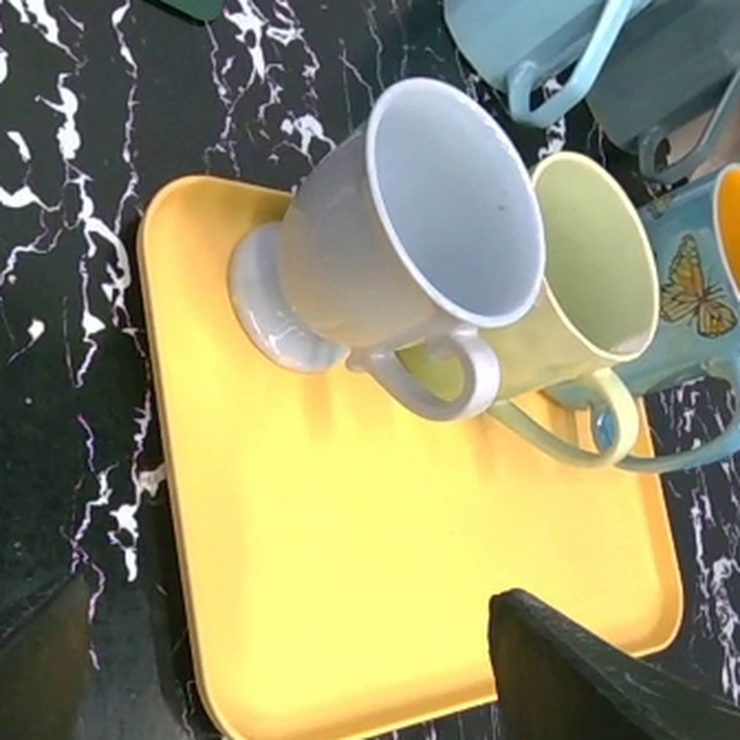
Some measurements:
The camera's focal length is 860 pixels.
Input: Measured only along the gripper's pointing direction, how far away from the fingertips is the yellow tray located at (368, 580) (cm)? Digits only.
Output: 12.2
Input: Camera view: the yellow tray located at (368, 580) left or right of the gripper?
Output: right
